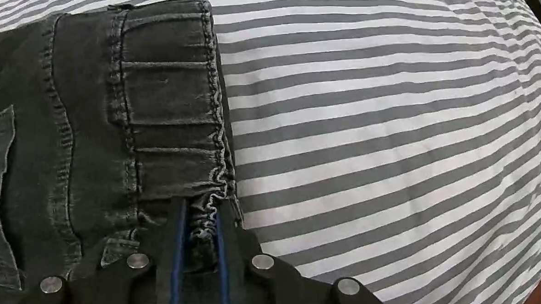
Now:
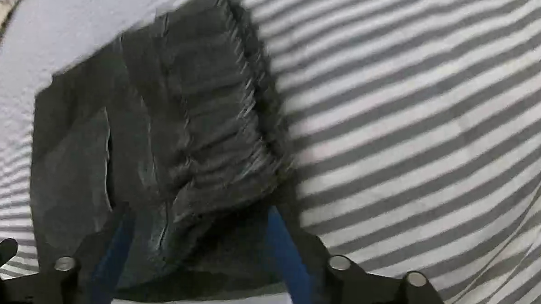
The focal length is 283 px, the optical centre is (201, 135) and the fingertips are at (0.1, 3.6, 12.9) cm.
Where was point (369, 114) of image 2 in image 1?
[326, 183]
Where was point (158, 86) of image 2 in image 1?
[96, 98]
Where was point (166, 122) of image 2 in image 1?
[100, 149]
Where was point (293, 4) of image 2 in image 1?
[264, 37]
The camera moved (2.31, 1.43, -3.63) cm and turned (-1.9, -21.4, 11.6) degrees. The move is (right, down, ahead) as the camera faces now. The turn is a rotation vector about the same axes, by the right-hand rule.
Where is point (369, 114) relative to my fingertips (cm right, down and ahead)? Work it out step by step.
Same point in image 1: (326, 183)
Lens distortion: too large to triangulate
Estimated depth ~ 14.9 cm
Right of the camera ~ 10.2 cm
Down from the camera ~ -1.3 cm
Offset = (right, down, depth) - fingertips = (10.2, -1.3, 14.9) - (0.1, 3.6, 12.9) = (10.1, -4.9, 2.0) cm
Would closing now pinch that exact spot? no
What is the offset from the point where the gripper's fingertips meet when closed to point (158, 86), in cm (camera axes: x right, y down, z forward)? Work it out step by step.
Same point in image 1: (96, 98)
Lens distortion: too large to triangulate
Estimated depth ~ 18.5 cm
Right of the camera = (x - centre x) * depth / focal length = (158 - 201) * 18.5 / 283 = -2.8 cm
Down from the camera = (y - centre y) * depth / focal length = (86 - 135) * 18.5 / 283 = -3.2 cm
Offset = (right, down, depth) - fingertips = (-2.8, -3.2, 18.5) - (0.1, 3.6, 12.9) = (-2.9, -6.8, 5.6) cm
Would closing now pinch that exact spot? no
